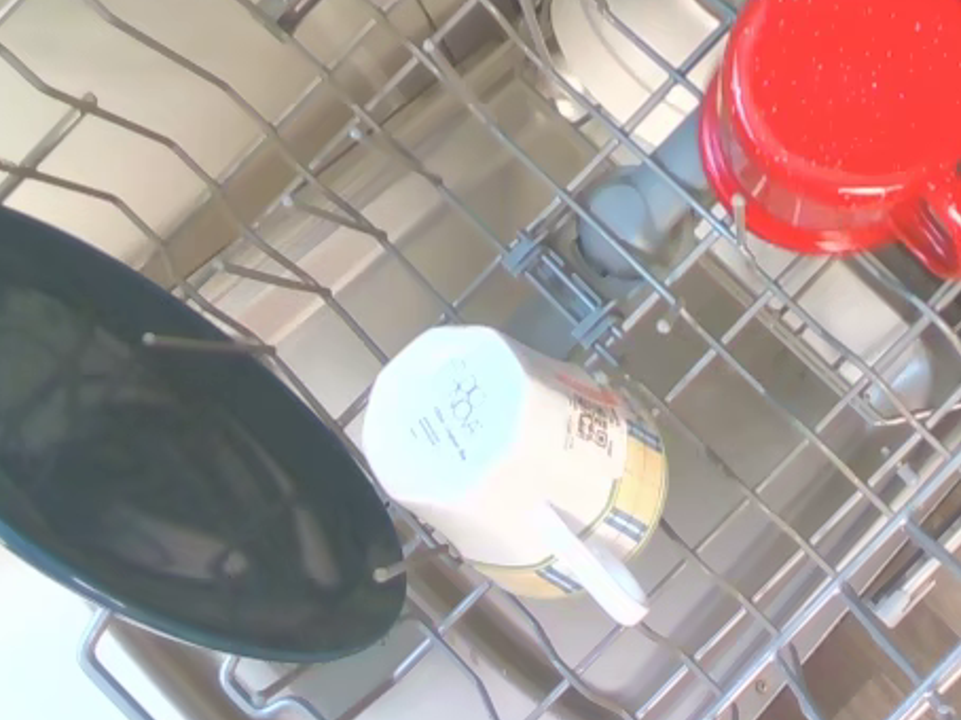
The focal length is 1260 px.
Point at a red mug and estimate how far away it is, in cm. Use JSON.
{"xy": [849, 96], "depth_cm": 37.5}
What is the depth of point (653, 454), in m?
0.428
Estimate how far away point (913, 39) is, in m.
0.376
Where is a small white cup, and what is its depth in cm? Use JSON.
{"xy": [513, 464], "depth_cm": 37.6}
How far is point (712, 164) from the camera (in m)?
0.443
